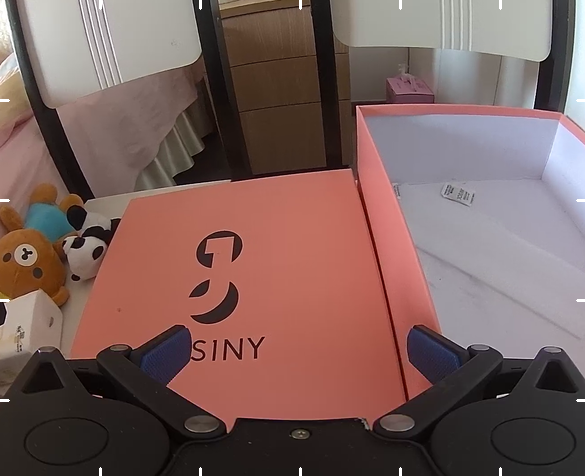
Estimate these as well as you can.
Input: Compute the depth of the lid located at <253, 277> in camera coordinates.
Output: 30.2 centimetres.
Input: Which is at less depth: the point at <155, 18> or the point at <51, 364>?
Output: The point at <51, 364>.
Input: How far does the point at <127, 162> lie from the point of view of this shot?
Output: 65.8 centimetres.
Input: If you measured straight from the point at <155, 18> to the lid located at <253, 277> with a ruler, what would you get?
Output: 33.2 centimetres.
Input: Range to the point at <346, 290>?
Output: 27.8 centimetres.
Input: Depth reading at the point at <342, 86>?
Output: 83.4 centimetres.
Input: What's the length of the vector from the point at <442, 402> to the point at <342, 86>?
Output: 90.0 centimetres.
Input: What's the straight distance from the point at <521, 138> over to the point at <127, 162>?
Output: 73.1 centimetres.
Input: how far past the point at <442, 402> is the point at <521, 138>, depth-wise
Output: 29.0 centimetres.
